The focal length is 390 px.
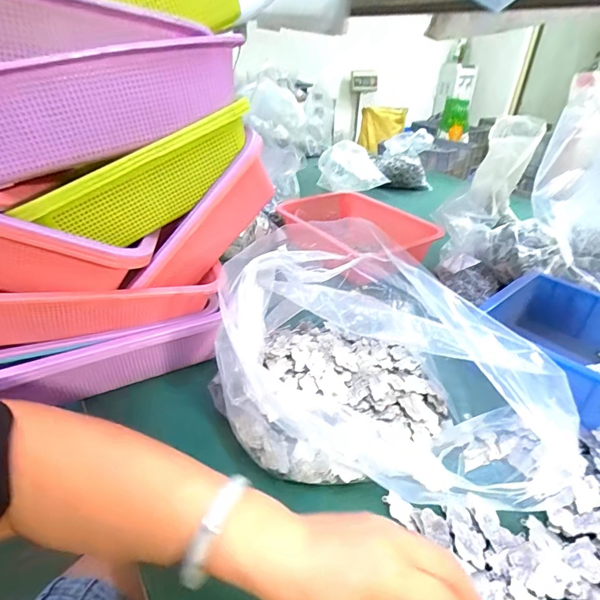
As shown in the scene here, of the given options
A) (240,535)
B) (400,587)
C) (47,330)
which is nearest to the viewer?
(400,587)

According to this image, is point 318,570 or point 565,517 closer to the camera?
point 318,570

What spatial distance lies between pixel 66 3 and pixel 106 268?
8.08 inches

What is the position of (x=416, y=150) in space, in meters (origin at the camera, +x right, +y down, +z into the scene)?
(0.345, -0.446, 1.169)

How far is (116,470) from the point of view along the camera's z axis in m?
0.250

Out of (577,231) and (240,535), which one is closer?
(240,535)

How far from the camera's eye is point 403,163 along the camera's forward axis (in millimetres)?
1165

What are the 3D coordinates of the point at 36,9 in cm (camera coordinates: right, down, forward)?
(-18.6, -20.5, 27.8)

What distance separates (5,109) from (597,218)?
0.813 meters

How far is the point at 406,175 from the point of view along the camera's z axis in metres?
1.186

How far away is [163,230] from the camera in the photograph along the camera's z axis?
42.0 centimetres

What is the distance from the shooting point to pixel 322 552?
0.218m

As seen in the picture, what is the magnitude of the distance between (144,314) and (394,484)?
1.055 ft

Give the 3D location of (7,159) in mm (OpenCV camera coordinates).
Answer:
(-233, -112, 314)

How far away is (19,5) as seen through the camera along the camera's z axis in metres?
0.274

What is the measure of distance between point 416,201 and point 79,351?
3.498 feet

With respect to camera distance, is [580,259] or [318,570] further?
[580,259]

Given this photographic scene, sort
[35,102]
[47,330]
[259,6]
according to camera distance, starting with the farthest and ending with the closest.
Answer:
[259,6] → [47,330] → [35,102]

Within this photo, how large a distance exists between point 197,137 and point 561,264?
56.9 cm

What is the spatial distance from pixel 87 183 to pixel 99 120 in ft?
0.179

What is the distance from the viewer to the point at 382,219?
847mm

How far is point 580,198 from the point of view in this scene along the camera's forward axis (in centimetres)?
66.1

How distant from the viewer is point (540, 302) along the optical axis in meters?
0.615
